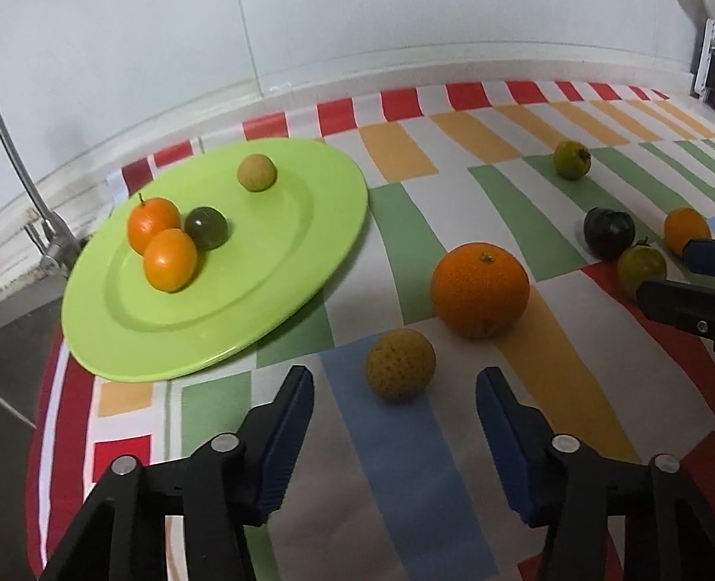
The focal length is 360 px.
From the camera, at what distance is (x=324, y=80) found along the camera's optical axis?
31.1 cm

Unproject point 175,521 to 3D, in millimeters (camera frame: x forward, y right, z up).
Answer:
(111, -76, -92)

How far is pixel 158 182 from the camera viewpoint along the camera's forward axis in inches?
10.59

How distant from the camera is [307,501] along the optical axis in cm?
11.5

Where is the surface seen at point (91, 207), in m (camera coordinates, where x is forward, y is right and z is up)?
(0.313, -0.294, 0.087)

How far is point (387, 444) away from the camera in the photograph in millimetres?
126

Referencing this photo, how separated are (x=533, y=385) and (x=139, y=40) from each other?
39.9 cm

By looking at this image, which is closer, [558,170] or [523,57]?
[558,170]

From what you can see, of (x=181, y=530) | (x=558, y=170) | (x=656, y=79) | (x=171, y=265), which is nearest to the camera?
(x=181, y=530)

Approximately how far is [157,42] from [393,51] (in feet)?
0.769

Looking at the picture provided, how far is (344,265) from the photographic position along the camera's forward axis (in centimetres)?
19.2

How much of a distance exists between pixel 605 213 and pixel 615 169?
0.370 ft

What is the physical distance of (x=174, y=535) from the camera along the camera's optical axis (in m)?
0.107

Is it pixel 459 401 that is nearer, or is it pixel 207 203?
pixel 459 401

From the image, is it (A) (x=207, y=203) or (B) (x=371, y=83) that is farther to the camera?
(B) (x=371, y=83)

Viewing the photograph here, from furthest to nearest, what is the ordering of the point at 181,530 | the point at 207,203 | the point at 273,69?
the point at 273,69
the point at 207,203
the point at 181,530

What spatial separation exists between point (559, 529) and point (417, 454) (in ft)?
0.252

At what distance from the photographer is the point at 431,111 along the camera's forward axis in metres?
0.322

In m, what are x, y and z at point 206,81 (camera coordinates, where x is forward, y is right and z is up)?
(0.285, -0.150, 0.197)

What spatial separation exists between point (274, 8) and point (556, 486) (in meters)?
0.374

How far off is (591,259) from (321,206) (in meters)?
0.159

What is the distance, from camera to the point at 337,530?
10.6 centimetres

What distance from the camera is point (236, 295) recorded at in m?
0.184
